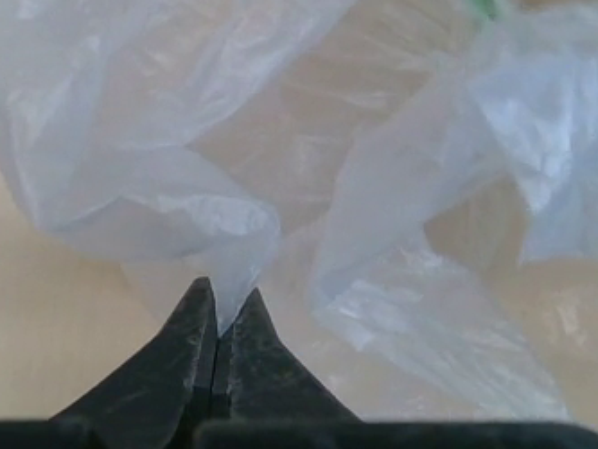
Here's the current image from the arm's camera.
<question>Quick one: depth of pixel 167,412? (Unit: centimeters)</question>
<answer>Close to 8.0 cm.</answer>
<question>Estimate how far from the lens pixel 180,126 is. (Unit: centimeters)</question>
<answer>Estimated at 22.6 cm.</answer>
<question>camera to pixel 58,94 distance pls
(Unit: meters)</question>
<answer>Its depth is about 0.214 m.</answer>
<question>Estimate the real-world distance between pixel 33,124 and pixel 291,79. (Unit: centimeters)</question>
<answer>Close to 9.3 cm.</answer>
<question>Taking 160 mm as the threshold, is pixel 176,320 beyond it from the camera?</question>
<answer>no</answer>
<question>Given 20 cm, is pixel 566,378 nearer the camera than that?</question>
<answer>no</answer>
